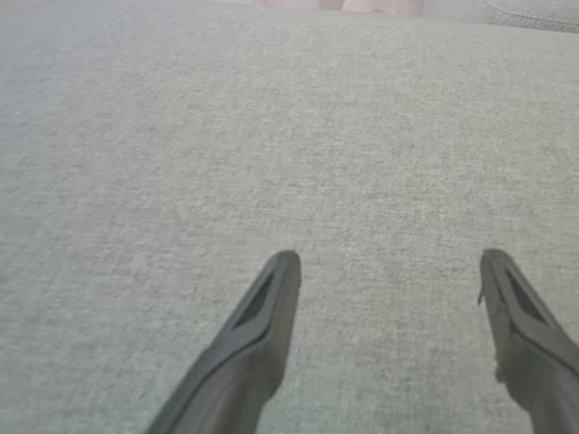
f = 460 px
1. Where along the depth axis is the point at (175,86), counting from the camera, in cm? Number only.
25.2
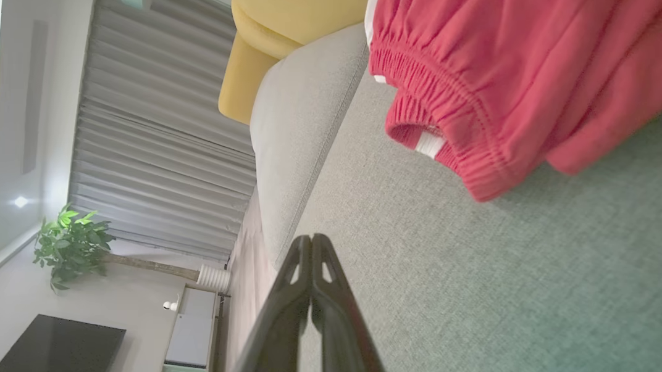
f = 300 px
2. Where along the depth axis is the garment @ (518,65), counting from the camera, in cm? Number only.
12.3
